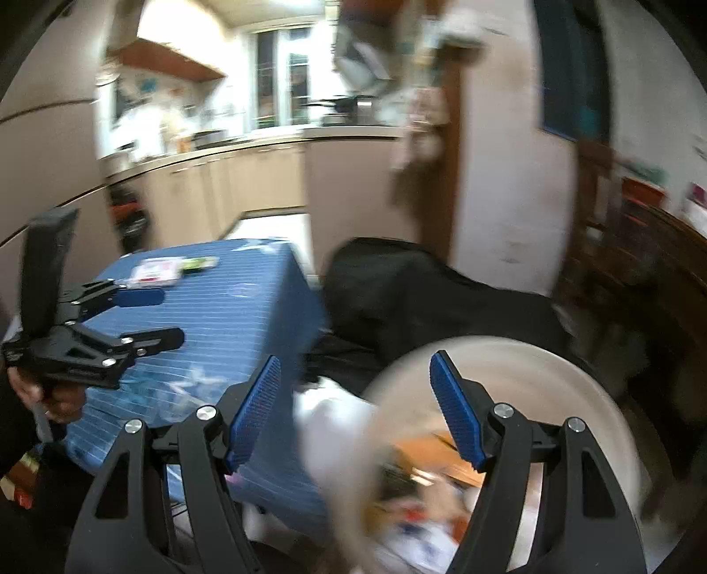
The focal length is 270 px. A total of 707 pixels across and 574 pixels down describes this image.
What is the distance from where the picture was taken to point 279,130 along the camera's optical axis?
2.525 metres

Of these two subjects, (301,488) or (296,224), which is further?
(296,224)

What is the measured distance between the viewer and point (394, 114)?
146.2 centimetres

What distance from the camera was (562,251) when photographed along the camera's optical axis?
3.504 ft

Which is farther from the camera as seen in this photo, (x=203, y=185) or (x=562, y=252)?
(x=203, y=185)

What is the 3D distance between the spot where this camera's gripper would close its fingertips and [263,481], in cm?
18.7

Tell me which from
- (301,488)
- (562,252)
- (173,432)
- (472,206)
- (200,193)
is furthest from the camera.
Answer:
(200,193)

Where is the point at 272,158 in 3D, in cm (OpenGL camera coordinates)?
(-79.9, 127.4, -229.6)

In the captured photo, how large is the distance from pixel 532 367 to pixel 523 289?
1155 mm

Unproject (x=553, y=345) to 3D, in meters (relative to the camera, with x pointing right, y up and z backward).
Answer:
(0.718, -0.197, -0.781)

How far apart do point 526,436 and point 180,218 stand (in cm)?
173.1

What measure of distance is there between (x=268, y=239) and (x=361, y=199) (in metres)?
0.659

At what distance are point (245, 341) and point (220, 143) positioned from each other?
2528 millimetres

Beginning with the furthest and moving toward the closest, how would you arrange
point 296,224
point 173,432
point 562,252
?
point 296,224
point 562,252
point 173,432

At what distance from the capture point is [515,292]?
3.339 feet

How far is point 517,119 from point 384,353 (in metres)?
1.015

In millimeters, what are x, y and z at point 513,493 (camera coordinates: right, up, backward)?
(38, -50, -43)

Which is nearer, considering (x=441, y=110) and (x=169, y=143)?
(x=441, y=110)

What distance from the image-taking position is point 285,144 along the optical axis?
7.332ft

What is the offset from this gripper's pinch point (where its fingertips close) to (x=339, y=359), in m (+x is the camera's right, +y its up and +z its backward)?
(-0.059, -0.204, -0.800)

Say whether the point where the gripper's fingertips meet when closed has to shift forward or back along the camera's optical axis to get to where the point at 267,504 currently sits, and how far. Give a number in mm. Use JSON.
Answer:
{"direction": "forward", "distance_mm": 67}

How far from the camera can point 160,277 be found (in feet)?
1.404

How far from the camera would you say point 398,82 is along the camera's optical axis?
1.275 m

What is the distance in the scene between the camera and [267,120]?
98.28 inches

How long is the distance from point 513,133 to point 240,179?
2437mm

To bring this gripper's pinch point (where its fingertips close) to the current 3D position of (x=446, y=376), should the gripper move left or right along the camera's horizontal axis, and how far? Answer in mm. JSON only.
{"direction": "right", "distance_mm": 36}

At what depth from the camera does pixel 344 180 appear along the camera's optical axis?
1.104 metres
